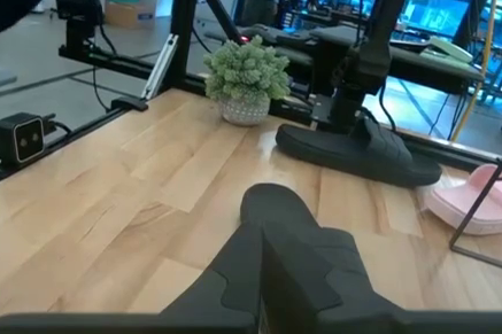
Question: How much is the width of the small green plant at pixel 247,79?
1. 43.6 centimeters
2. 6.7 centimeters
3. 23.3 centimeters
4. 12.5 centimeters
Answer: 4. 12.5 centimeters

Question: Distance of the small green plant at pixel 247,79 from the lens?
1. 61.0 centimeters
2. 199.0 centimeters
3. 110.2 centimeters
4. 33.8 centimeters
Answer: 1. 61.0 centimeters

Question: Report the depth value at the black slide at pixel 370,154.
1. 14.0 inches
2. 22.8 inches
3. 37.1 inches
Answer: 2. 22.8 inches

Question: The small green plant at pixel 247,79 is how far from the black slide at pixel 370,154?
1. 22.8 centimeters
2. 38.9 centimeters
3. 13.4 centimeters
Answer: 1. 22.8 centimeters

